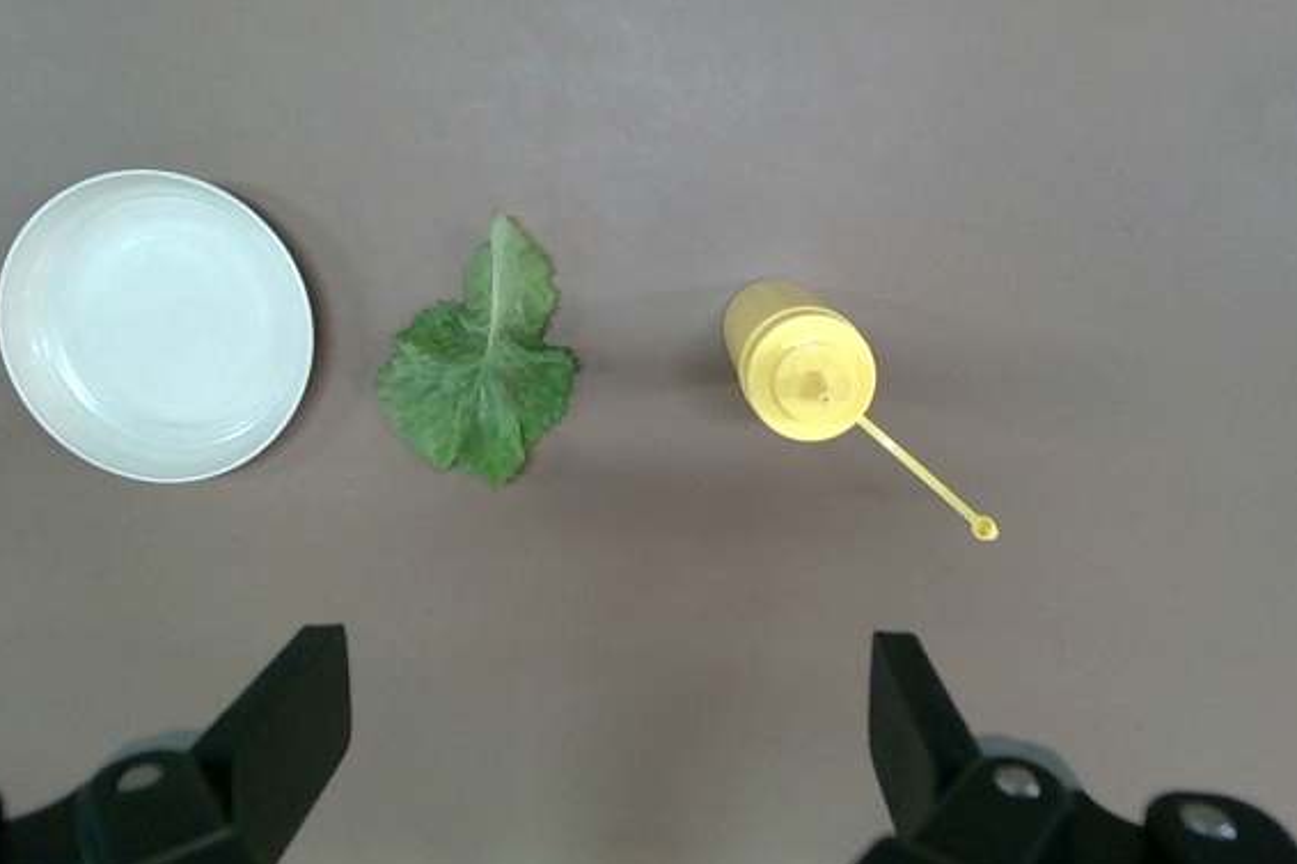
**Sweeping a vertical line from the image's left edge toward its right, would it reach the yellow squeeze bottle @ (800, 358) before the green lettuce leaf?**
no

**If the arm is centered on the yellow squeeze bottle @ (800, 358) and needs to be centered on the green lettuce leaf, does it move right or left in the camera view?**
left

